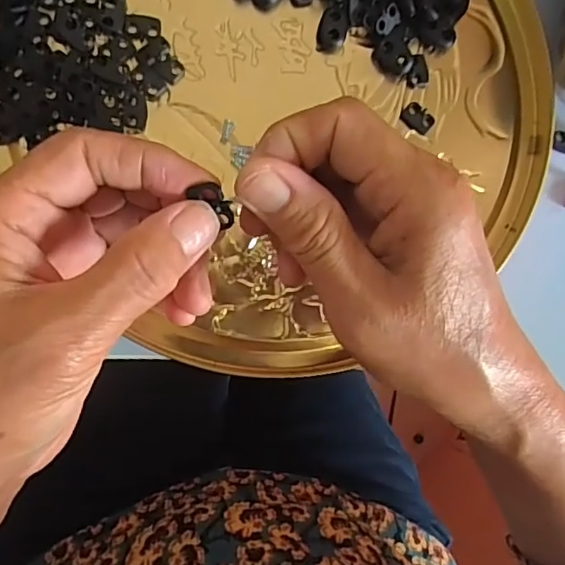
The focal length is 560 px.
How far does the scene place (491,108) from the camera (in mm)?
322

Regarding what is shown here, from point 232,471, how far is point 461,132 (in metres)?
0.248

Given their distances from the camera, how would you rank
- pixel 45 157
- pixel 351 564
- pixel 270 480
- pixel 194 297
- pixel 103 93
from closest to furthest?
pixel 45 157
pixel 194 297
pixel 103 93
pixel 351 564
pixel 270 480

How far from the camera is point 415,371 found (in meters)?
0.188

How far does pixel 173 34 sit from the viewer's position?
29.4cm

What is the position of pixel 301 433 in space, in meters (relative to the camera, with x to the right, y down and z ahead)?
(0.015, 0.117, 0.435)

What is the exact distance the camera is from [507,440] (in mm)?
204

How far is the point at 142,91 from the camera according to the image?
288 millimetres

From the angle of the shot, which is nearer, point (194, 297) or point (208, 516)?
point (194, 297)

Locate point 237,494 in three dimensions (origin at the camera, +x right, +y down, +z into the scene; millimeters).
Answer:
(-27, 128, 340)

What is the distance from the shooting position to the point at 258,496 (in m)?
0.344

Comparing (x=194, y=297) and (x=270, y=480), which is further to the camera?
(x=270, y=480)

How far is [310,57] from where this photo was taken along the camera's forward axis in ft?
1.008

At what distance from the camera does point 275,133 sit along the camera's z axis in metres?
0.185

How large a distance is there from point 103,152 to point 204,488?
23.5cm

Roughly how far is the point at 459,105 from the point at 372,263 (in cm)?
17.7

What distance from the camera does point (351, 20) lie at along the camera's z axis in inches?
12.07

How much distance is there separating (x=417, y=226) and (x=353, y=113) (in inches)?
1.65

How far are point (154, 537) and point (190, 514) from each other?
0.076ft

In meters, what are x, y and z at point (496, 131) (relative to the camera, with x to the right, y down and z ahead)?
(0.122, -0.086, 0.320)

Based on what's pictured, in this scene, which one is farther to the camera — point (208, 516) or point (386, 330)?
point (208, 516)

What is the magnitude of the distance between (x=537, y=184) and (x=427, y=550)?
252mm

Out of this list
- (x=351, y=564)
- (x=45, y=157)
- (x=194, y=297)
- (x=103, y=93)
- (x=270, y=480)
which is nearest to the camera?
(x=45, y=157)
